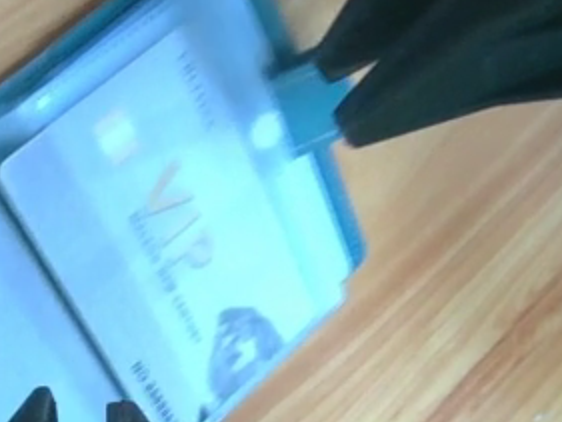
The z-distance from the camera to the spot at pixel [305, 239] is 22.2 cm.
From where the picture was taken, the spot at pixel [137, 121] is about 17.8 cm away.
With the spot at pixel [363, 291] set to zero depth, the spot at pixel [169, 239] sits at -7.7 cm.
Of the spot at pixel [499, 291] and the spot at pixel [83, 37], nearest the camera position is the spot at pixel [83, 37].
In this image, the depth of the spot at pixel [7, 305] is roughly 16.4 cm.
